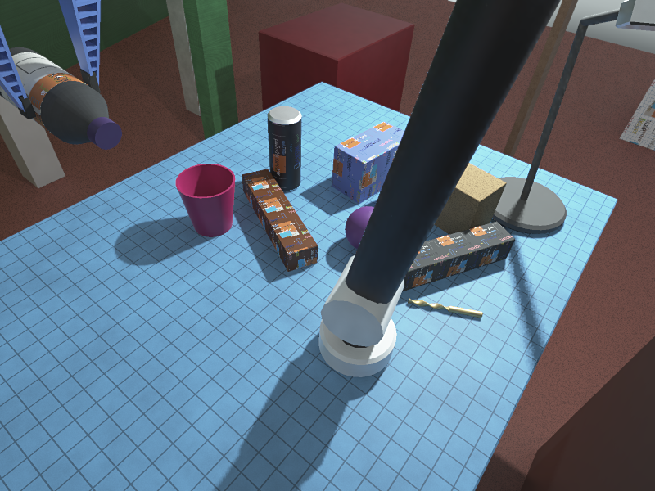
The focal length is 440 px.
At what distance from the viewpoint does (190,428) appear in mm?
456

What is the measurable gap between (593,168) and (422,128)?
8.560 feet

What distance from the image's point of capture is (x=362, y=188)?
2.337 feet

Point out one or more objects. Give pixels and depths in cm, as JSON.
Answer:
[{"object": "can", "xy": [285, 146], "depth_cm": 68.1}, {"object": "bottle", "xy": [64, 102], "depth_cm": 43.5}, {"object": "box", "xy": [458, 254], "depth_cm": 60.2}]

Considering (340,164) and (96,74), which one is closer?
(96,74)

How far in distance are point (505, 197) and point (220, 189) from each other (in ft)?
1.54

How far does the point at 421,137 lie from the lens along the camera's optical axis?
0.30 metres

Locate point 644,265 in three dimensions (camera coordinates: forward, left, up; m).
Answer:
(1.919, -1.395, -0.088)

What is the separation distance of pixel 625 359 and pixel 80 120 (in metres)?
1.82

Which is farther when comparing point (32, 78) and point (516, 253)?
point (516, 253)

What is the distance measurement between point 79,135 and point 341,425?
407 millimetres

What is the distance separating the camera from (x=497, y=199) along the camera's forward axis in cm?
66.8

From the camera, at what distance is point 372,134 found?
2.426 feet

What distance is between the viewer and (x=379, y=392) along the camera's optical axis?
19.50 inches

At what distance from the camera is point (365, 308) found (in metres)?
0.42

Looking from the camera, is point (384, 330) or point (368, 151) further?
point (368, 151)

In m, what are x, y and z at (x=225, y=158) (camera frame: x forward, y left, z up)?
(0.809, 0.189, 0.162)

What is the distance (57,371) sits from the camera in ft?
1.62
